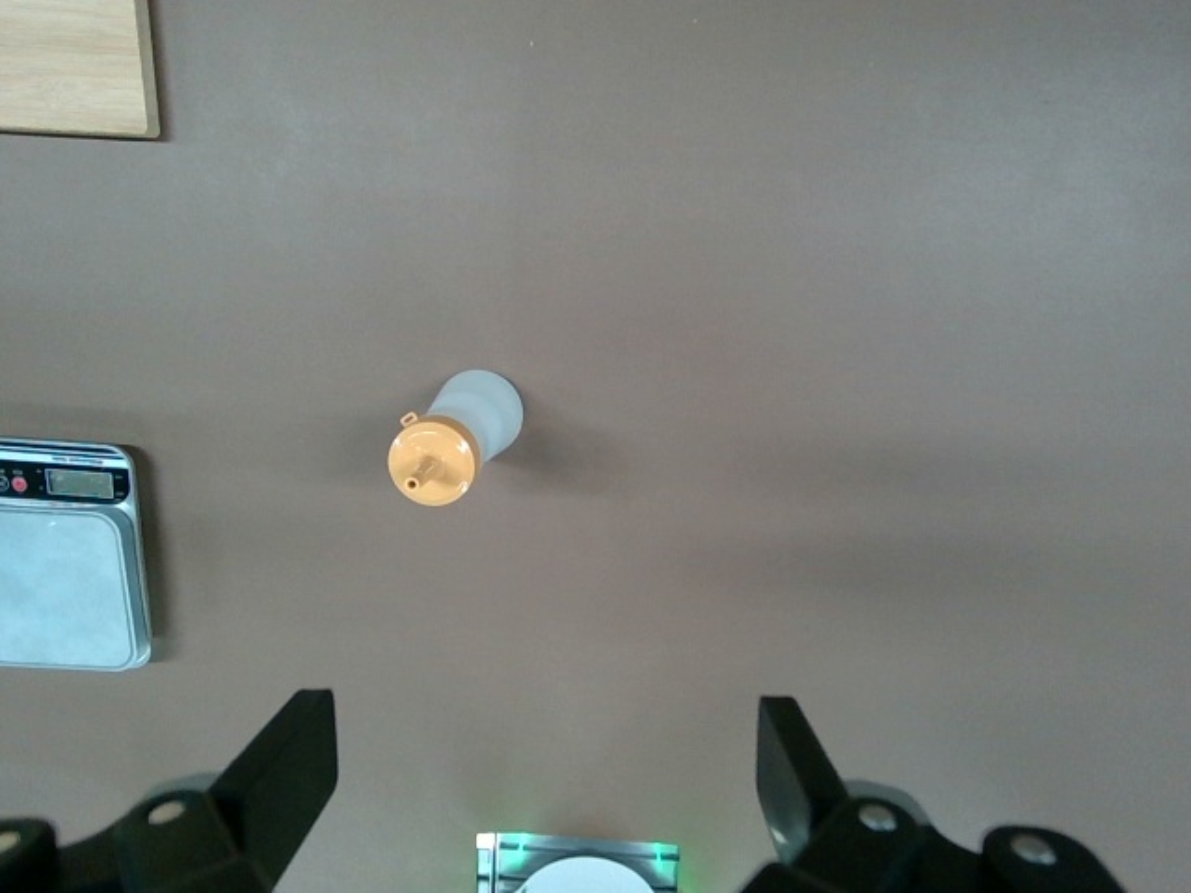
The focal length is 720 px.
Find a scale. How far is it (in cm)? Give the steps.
Position in the image: (71, 553)
Endpoints: (75, 443), (75, 668)
Apparent span = 668 - 443 = 225 px
Actual span: about 19.7 cm
Depth = focal length * actual span / apparent span = 720 * 19.7 / 225 = 63.0 cm
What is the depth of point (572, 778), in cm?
67.5
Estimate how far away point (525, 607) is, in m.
0.630
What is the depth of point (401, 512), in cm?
61.1
